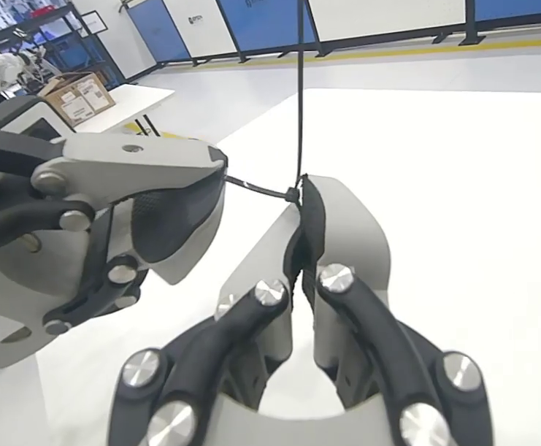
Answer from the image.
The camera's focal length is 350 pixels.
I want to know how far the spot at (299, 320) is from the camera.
Somewhere near 26.9 cm.
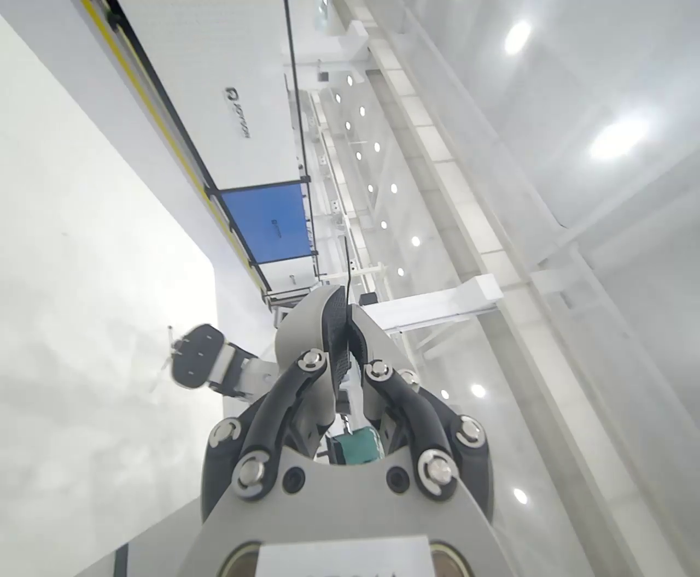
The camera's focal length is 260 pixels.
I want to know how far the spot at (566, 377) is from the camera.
Somewhere near 216.4 cm.
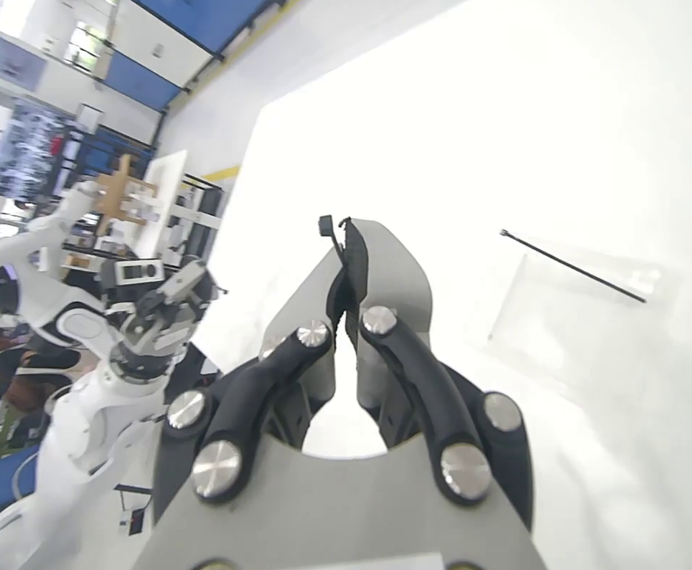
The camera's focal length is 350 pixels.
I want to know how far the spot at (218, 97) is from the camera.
Somewhere near 312.1 cm.
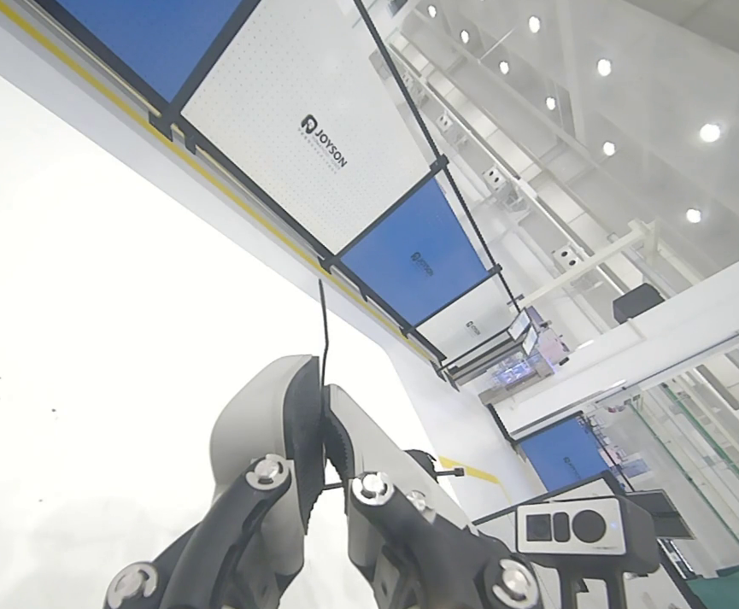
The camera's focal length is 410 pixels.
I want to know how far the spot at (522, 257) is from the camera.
Somewhere near 541.3 cm.
